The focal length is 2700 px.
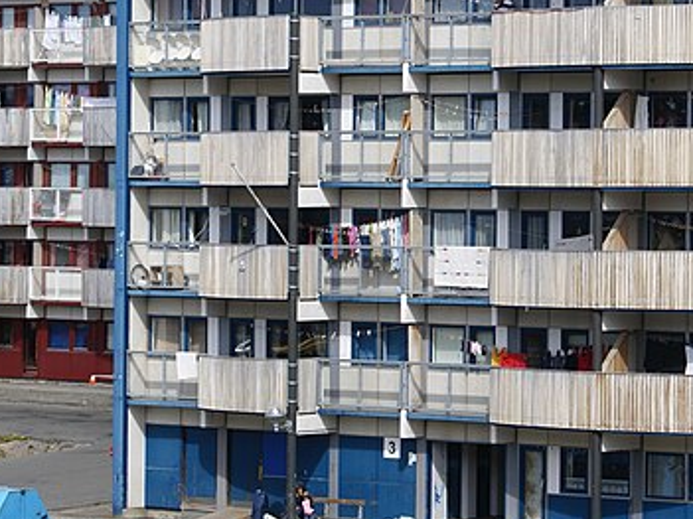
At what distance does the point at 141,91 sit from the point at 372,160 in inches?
286

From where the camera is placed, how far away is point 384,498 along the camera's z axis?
2669 inches

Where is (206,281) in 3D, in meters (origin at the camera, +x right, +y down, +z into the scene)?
(-3.58, 0.56, 69.11)

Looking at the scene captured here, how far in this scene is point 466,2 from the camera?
66917mm

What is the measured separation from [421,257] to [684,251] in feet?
23.6

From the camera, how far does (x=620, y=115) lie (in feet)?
211

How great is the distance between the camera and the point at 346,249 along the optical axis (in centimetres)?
6801

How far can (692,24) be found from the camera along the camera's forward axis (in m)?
62.4

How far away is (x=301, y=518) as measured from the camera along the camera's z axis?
6607 cm

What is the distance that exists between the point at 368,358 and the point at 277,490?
429 cm

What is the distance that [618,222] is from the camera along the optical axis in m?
64.2

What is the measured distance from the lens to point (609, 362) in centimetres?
6417

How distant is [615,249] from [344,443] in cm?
907

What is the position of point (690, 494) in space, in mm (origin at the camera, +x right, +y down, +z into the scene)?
(8157, 5579, 64016)

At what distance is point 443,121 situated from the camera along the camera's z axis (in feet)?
221

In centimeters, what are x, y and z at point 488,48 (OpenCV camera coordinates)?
(348, -518, 6616)

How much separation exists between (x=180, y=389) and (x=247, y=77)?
27.1 feet

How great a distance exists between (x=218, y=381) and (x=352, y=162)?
6.47 metres
